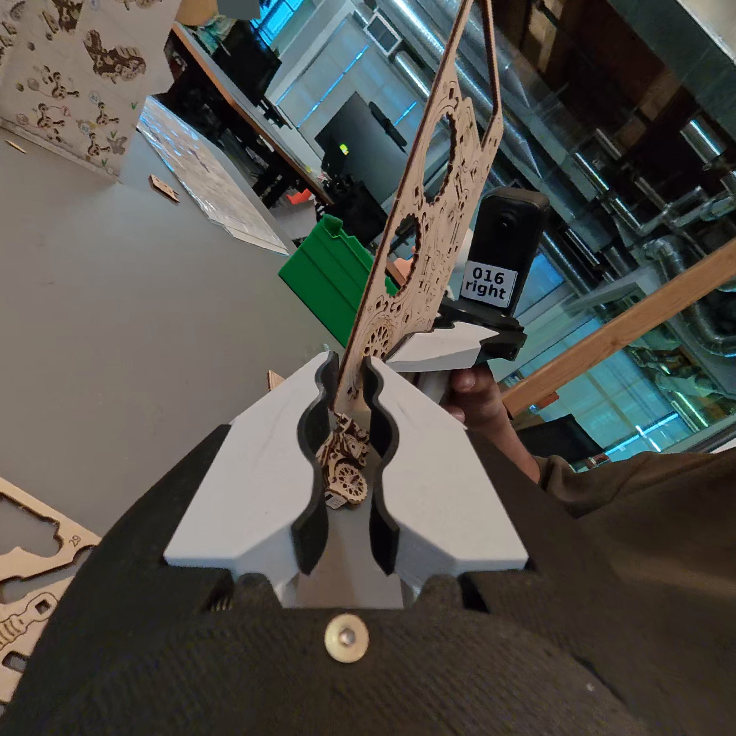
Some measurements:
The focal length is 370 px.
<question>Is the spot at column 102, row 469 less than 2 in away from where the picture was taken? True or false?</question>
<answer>false</answer>
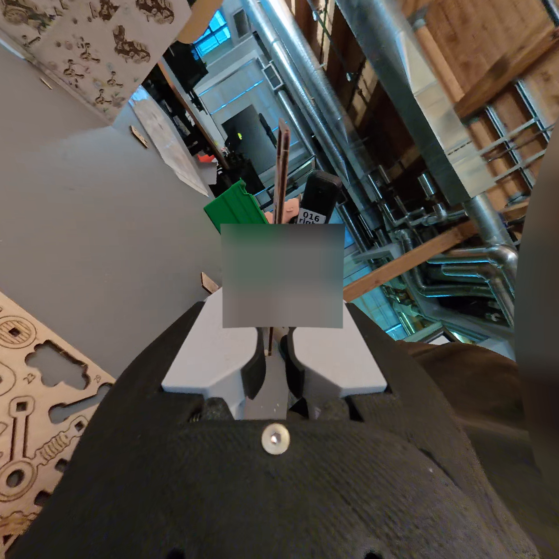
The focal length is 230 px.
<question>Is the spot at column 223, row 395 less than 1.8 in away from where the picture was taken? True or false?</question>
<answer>false</answer>
